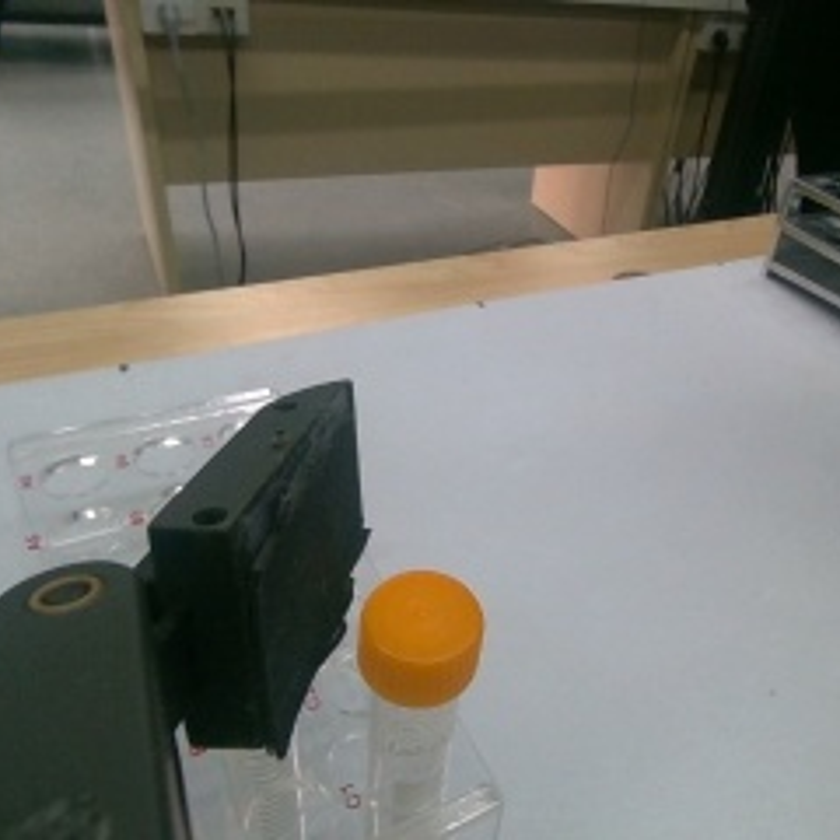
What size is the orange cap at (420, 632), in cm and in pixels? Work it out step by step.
True size ≈ 2.2 cm
Edge pixels: (420, 572), (420, 705)
Apparent size = 705 − 572 = 133 px
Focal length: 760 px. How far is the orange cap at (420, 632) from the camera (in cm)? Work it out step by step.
Distance from the camera = focal length × true size ÷ apparent size = 760 × 2.2 ÷ 133 = 12.6 cm
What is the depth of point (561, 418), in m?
0.382
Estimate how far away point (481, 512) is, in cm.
32.2
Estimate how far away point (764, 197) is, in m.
1.587
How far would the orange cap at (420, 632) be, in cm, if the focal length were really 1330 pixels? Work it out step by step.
Distance from the camera = focal length × true size ÷ apparent size = 1330 × 2.2 ÷ 133 = 22.0 cm
